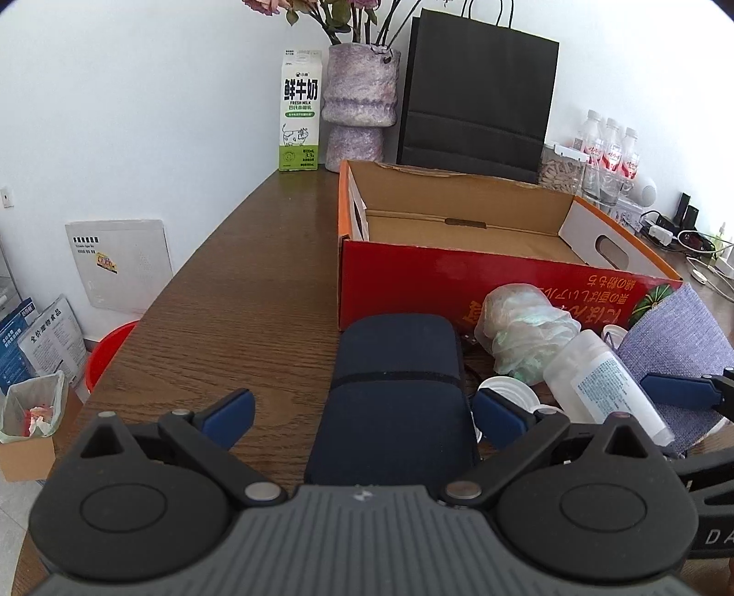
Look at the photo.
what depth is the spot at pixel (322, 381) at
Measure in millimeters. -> 204
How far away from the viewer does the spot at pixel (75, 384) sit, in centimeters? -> 94.0
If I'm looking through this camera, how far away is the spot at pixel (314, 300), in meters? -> 0.271
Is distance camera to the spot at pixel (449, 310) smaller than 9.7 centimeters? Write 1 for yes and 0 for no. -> 0
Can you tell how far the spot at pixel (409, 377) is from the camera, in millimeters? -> 160
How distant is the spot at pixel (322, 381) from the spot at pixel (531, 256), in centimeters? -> 30.6
